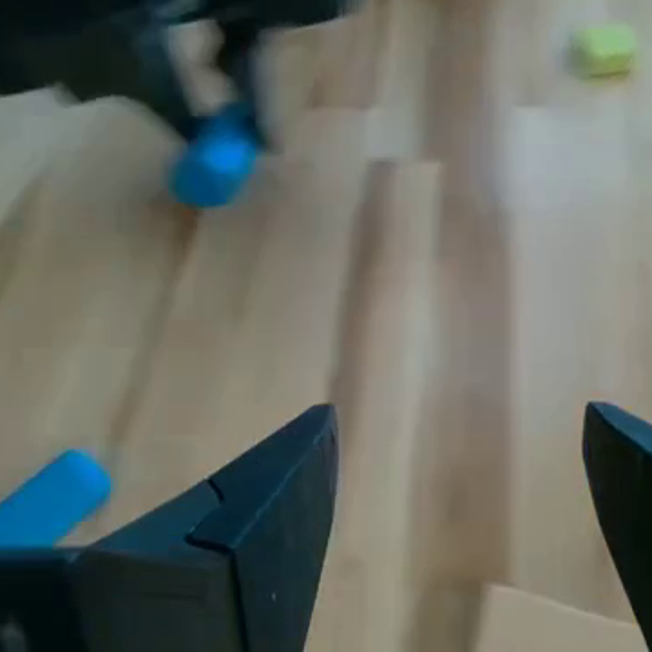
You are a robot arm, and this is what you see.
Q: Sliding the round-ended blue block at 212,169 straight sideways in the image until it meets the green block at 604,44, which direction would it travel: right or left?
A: Right
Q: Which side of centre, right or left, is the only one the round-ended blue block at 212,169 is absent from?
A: Right
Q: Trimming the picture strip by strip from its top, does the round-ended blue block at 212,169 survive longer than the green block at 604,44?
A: Yes
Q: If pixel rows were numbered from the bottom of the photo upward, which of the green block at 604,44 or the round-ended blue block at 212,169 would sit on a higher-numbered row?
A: The green block
